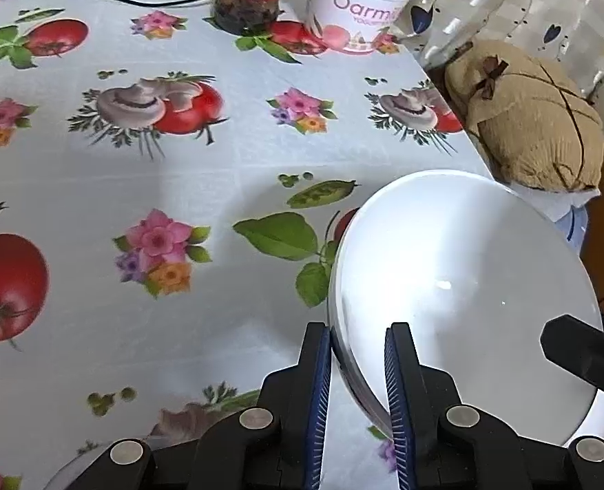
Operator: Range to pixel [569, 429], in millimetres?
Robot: 117 mm
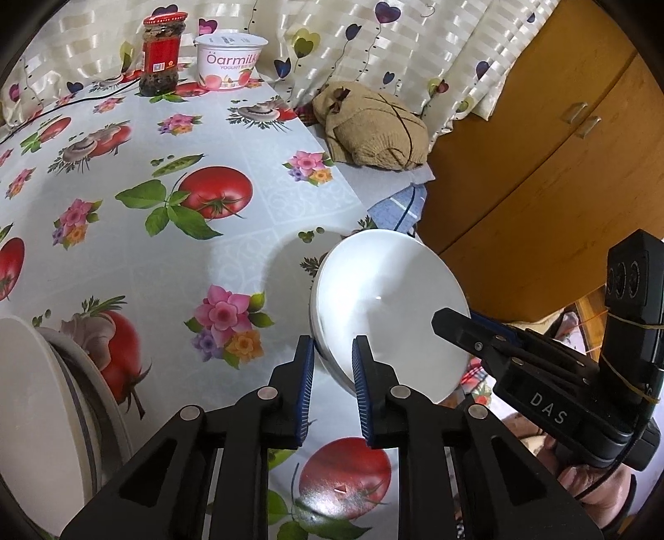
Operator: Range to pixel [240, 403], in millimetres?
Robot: 71 mm
